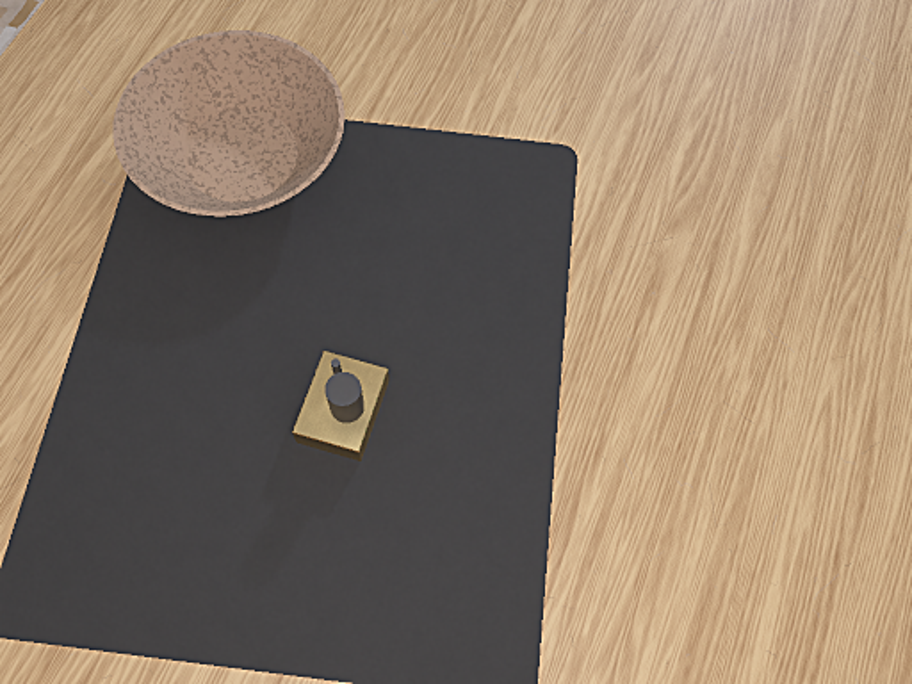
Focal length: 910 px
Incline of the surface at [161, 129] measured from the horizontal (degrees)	50 deg
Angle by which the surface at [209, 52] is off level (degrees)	53 deg
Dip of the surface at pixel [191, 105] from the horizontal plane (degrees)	49 deg
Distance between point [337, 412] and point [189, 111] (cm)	29.3 centimeters
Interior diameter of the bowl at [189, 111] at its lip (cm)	16.1 centimeters
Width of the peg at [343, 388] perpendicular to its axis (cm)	2.3 centimeters
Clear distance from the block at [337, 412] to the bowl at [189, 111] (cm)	11.0 centimeters
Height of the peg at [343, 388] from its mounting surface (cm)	3.3 centimeters
